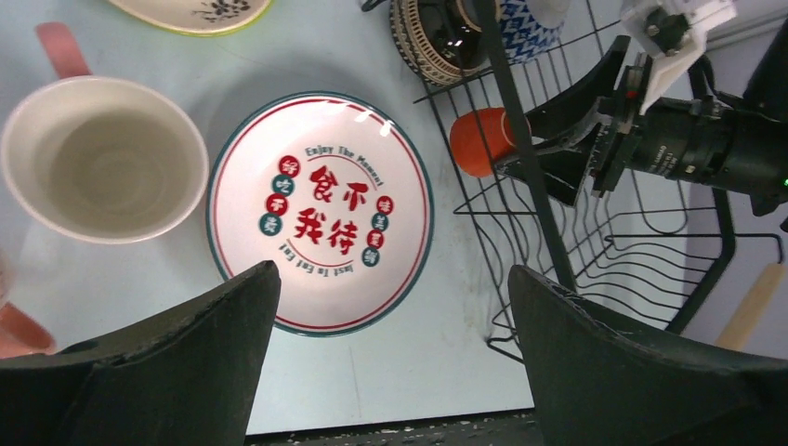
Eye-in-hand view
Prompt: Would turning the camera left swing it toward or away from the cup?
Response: toward

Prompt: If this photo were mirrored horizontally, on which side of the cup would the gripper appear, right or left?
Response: left

